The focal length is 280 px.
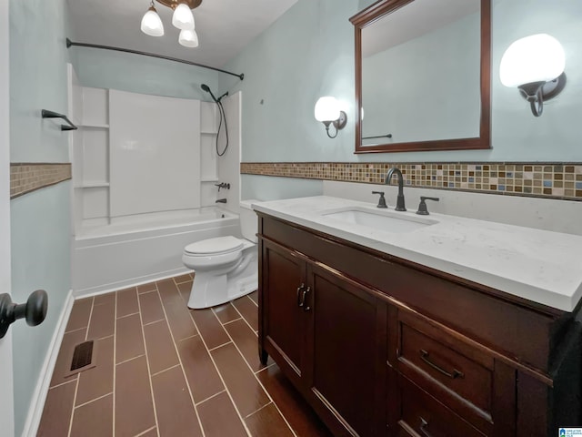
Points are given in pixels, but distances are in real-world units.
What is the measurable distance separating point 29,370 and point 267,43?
2.79 metres

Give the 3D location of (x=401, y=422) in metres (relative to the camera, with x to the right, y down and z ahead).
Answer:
(0.32, 0.58, 0.80)

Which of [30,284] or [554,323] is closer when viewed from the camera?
[554,323]

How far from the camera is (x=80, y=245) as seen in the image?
238 cm

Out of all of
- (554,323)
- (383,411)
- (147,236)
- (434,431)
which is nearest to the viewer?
(554,323)

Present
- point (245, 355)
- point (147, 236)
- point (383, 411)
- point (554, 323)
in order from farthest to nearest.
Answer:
point (147, 236) > point (245, 355) > point (383, 411) > point (554, 323)

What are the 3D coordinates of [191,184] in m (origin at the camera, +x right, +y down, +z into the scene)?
(-1.29, -0.44, 3.62)

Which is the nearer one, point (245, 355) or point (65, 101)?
point (245, 355)

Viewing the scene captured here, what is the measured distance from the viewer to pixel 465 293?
24.9 inches

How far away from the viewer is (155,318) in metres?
2.07

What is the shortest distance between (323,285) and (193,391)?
0.92 meters

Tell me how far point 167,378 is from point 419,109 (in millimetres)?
1895

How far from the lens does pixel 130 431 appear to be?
46.7 inches

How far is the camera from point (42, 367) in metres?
1.40

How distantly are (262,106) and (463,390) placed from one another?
8.52ft

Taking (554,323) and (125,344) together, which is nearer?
(554,323)

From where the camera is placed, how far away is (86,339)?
1819 millimetres

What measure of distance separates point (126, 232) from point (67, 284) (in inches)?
23.4

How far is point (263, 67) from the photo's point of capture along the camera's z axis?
2658 mm

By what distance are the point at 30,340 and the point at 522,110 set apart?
2196 millimetres

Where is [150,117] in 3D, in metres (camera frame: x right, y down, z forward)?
(-1.64, -1.18, 3.28)

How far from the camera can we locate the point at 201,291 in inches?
88.0

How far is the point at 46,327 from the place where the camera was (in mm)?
1525
